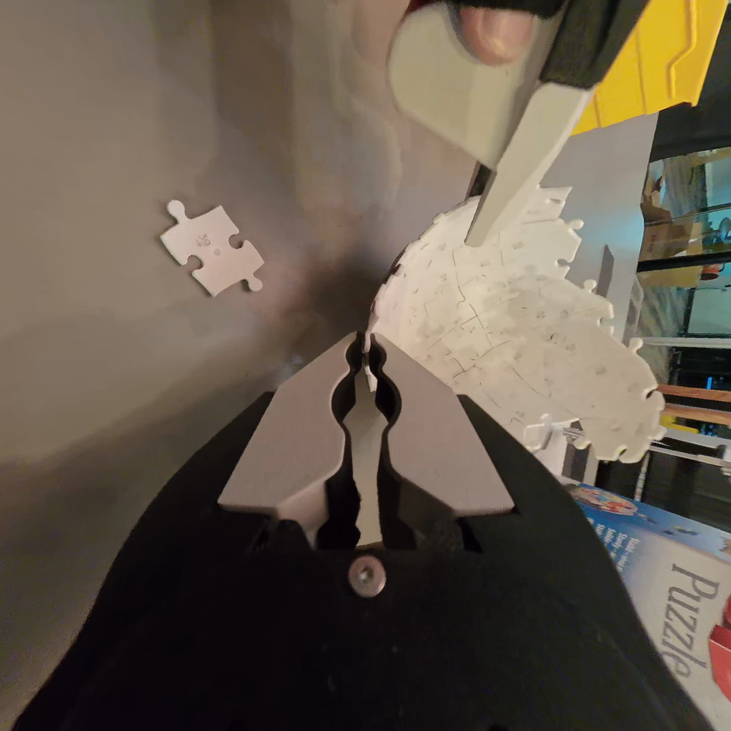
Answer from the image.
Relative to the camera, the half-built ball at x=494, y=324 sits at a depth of 190mm.
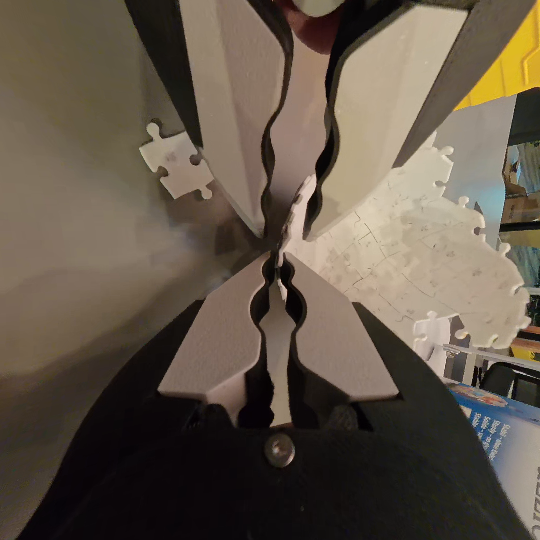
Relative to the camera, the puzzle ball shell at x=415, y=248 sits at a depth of 180mm.
